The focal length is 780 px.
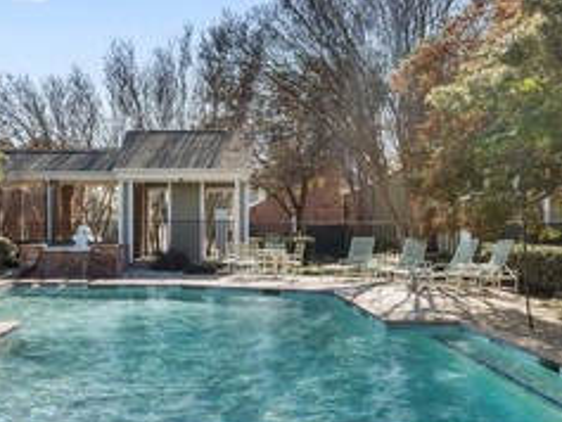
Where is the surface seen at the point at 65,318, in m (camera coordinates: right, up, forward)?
(-3.74, -1.87, 13.15)

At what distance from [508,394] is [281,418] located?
2.53m

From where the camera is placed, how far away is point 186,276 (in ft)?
64.5

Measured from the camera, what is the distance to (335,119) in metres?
28.0

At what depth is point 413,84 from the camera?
78.3 feet

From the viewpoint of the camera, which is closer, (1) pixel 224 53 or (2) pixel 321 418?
(2) pixel 321 418

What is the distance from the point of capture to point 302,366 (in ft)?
31.7

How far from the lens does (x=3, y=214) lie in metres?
29.5

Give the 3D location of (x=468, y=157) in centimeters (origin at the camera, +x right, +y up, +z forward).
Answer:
(380, 108, 1642)

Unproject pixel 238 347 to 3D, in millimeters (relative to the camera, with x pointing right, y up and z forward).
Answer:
(-620, -1922, 10869)

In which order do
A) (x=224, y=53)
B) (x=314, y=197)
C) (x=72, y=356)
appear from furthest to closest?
1. (x=314, y=197)
2. (x=224, y=53)
3. (x=72, y=356)

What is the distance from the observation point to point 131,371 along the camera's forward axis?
921 centimetres

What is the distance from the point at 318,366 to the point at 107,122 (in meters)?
29.2

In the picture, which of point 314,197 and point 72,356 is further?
point 314,197

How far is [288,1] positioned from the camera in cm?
2774

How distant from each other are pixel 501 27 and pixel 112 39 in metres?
24.0

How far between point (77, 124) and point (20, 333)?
26.9m

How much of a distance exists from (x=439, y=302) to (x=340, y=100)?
14.8 m

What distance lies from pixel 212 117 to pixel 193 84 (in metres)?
1.85

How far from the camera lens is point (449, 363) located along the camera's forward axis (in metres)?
9.77

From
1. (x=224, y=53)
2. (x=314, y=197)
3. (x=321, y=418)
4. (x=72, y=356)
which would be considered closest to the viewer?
(x=321, y=418)

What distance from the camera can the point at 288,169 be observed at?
3058 cm
